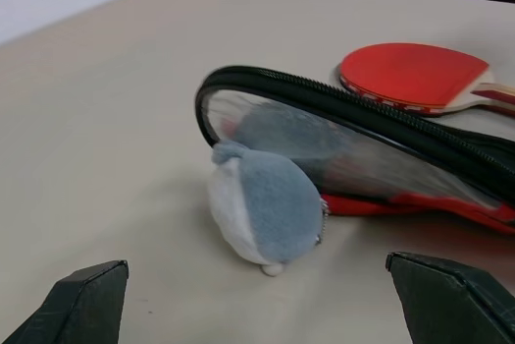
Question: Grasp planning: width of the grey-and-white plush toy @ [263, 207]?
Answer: 7.9 centimeters wide.

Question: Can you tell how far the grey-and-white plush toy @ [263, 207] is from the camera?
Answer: It's 21.0 centimeters away.

